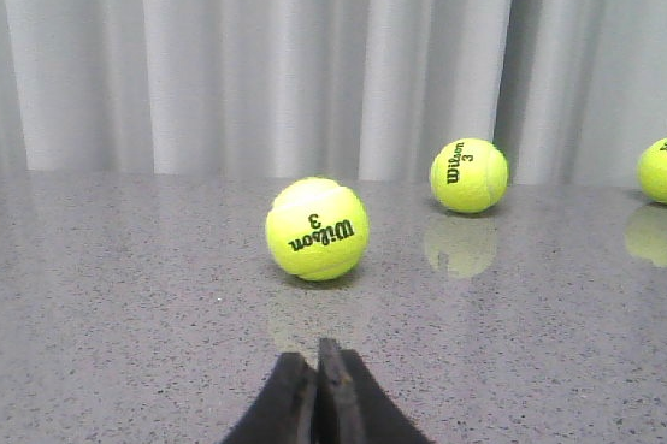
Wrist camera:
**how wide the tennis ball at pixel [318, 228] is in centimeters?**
Approx. 6.5 centimeters.

